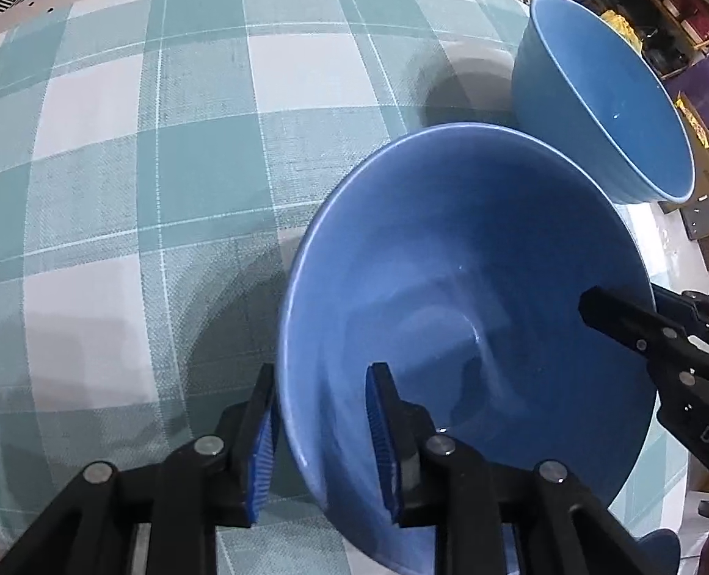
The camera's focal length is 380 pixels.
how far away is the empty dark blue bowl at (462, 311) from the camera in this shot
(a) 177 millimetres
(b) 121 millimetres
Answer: a
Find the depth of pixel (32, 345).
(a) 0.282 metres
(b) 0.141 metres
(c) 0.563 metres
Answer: b
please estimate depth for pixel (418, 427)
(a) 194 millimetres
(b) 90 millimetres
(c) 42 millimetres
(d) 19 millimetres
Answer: b
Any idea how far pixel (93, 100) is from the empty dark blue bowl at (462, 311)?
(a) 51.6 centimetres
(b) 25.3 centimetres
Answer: b
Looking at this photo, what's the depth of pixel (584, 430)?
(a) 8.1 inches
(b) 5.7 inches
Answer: b
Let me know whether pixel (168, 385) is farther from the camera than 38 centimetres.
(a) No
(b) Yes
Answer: a
